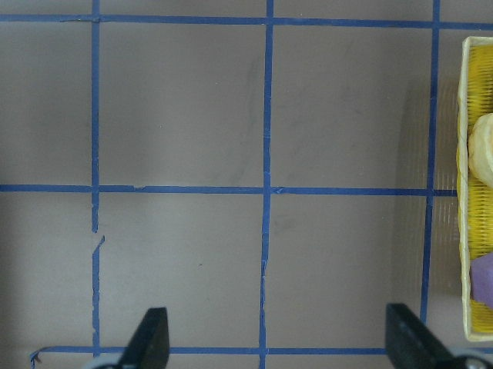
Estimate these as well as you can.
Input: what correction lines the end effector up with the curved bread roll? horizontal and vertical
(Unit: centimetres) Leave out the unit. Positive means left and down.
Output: [-29.0, -8.7]
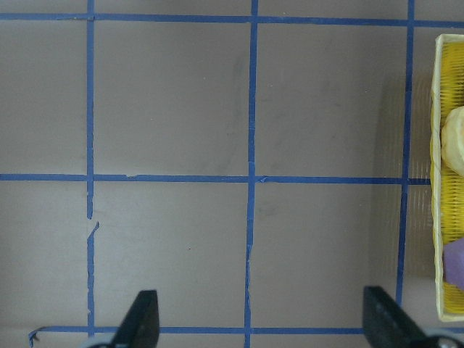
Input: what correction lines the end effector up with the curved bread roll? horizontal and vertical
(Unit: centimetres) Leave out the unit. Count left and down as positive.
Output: [-29.1, -9.0]
